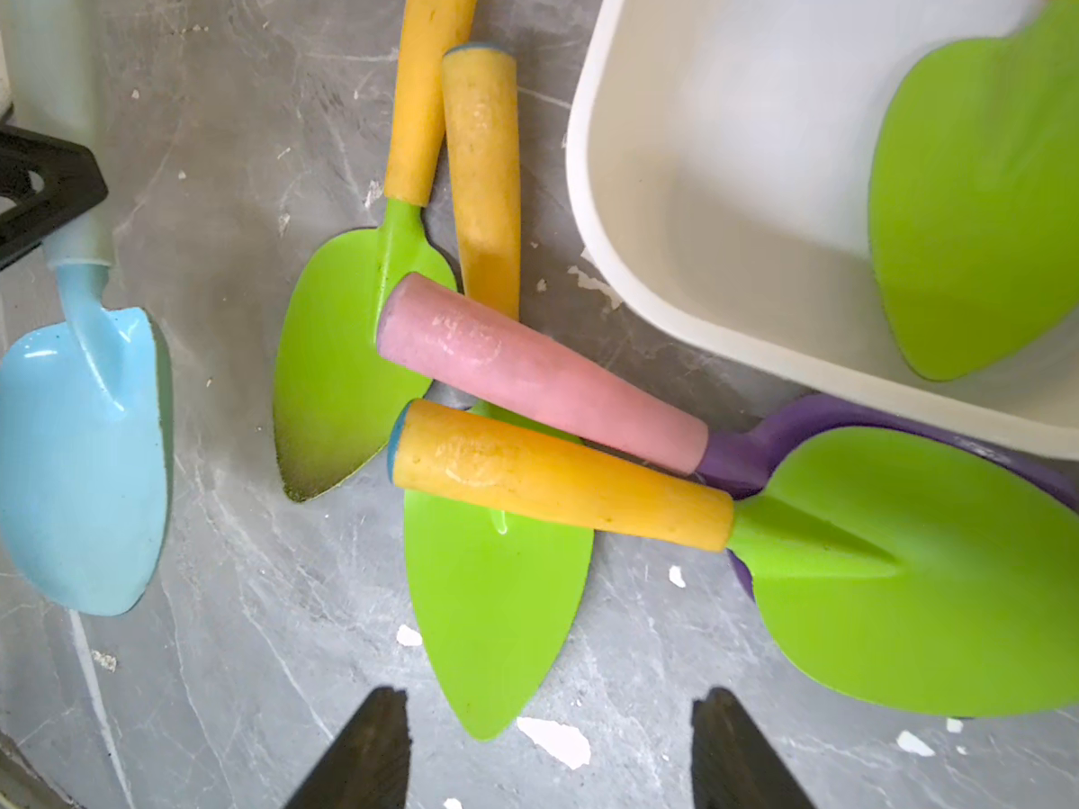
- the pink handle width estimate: 2.2 cm
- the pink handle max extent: 10.2 cm
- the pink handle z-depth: 17.0 cm
